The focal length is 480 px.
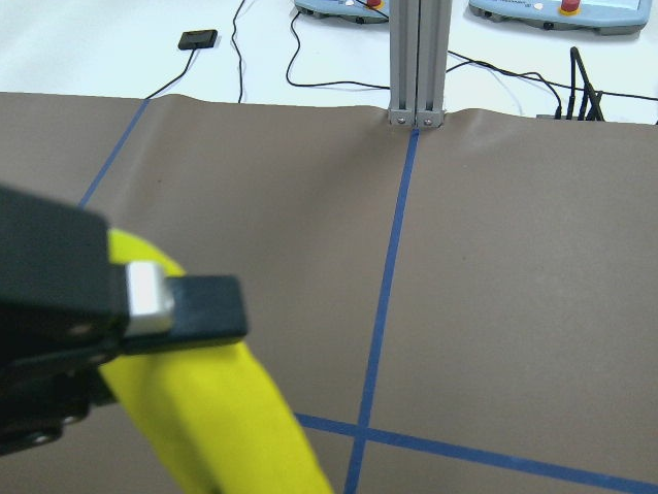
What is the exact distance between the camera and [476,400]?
40.9 cm

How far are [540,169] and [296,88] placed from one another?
0.468m

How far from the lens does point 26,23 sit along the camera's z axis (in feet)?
3.606

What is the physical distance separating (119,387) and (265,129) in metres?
0.531

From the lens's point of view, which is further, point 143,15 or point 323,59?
point 143,15

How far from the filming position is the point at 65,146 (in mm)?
668

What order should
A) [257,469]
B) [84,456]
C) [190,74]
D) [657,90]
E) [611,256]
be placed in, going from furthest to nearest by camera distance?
[190,74] > [657,90] > [611,256] > [84,456] > [257,469]

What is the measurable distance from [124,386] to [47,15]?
127.5 centimetres

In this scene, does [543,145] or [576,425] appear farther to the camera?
[543,145]

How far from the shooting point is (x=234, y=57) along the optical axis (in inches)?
36.11

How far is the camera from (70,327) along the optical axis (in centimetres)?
10.1

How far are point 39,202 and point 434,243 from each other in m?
0.436

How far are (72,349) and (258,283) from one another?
1.294 feet

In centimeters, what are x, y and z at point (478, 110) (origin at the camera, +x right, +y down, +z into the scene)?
(18.7, -17.1, 59.6)

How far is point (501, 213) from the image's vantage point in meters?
0.511

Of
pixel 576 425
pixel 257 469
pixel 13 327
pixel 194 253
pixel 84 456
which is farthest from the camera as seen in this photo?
pixel 194 253

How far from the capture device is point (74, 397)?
0.150 m

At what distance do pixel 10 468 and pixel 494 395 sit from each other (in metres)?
0.437

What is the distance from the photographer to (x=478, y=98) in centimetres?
76.8

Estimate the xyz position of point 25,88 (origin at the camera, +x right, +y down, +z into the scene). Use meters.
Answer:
(-0.610, -0.319, 0.951)

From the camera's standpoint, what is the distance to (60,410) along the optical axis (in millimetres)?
147

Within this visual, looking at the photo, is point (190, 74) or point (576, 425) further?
point (190, 74)

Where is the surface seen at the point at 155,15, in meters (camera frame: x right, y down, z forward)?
(-0.382, -0.508, 1.042)
